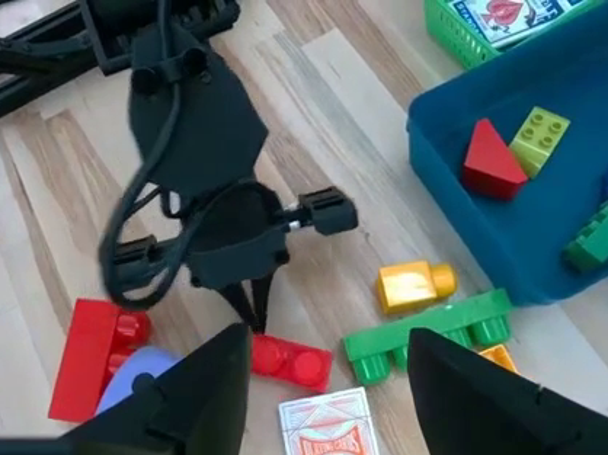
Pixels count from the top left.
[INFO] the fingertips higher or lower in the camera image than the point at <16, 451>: Higher.
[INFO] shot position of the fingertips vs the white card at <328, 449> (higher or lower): Higher.
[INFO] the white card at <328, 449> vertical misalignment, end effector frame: Down 19 cm.
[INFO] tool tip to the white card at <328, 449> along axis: 18 cm.
